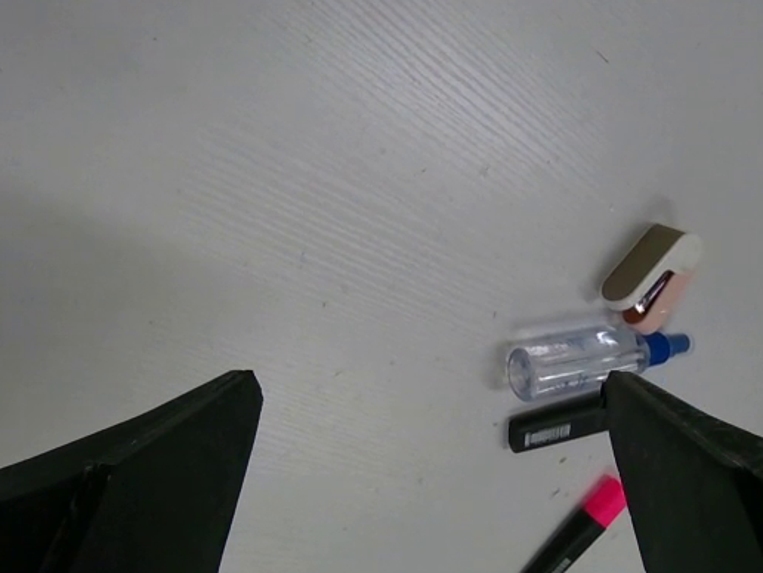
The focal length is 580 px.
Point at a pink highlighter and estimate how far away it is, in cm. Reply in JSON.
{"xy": [605, 502], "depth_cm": 41.7}
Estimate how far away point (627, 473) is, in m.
0.133
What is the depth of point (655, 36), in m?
0.310
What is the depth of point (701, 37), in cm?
32.3
